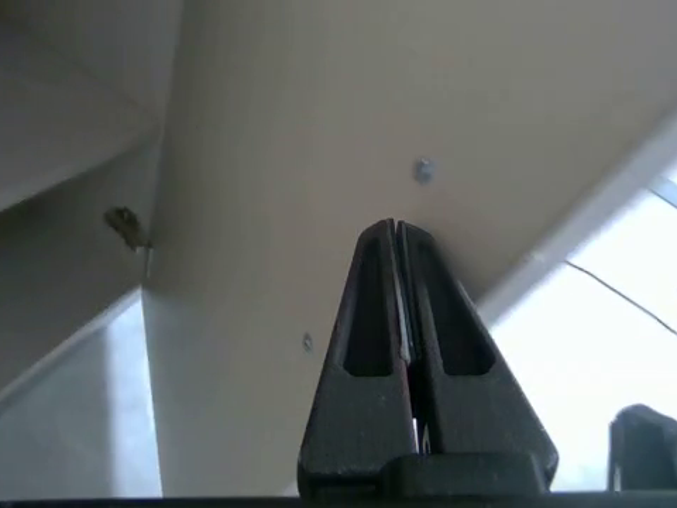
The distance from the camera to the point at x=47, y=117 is 42.9 cm.
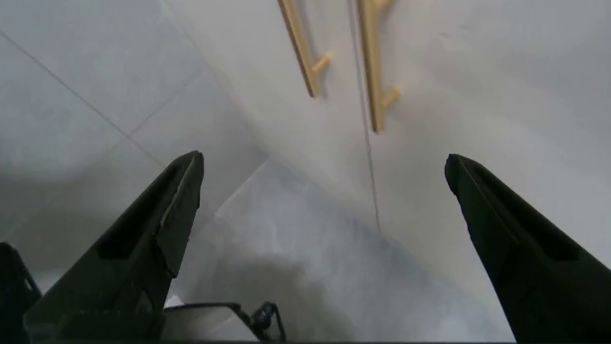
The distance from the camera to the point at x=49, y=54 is 47.3 cm.
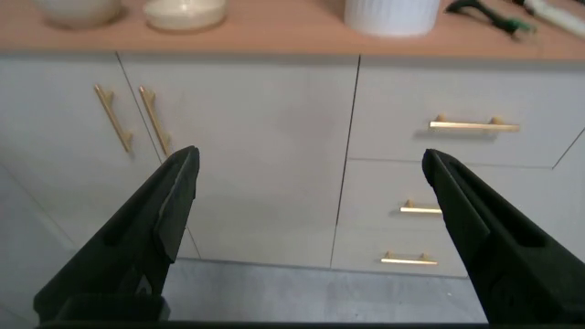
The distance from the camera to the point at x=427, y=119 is 51.5 cm.
